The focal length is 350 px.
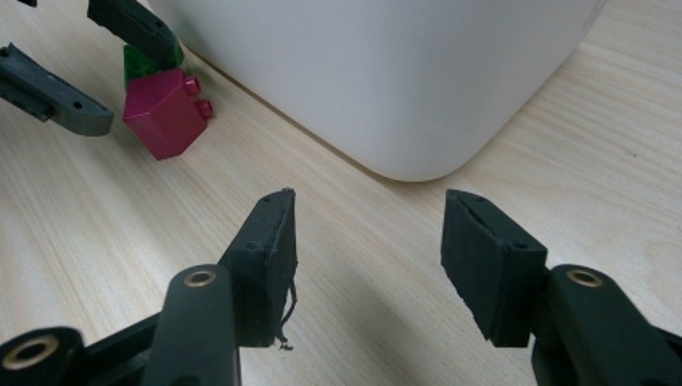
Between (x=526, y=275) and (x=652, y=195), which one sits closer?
(x=526, y=275)

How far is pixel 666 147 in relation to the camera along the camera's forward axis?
6.31 inches

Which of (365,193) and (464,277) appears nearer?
(464,277)

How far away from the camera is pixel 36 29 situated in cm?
28.6

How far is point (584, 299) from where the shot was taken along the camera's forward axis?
0.06 metres

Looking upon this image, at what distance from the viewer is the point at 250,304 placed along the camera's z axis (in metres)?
0.07

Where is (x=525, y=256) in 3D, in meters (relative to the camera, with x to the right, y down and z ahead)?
(0.036, 0.012, 0.068)

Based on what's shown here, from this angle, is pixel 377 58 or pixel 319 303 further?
pixel 319 303

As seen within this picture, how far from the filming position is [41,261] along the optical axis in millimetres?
164

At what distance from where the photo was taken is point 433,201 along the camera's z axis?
15.8 centimetres

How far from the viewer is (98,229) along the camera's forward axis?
0.17 metres

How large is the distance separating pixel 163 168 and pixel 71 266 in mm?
62

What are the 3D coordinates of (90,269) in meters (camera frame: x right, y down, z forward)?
(-0.114, 0.035, 0.159)

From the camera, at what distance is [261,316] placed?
7.3 cm

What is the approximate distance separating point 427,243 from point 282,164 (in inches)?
3.23

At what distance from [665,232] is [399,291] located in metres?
0.11

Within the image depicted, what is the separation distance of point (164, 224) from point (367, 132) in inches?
4.25

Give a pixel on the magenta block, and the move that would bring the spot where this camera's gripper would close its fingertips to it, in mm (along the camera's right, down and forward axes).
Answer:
[164, 113], offset (-96, -46, 61)
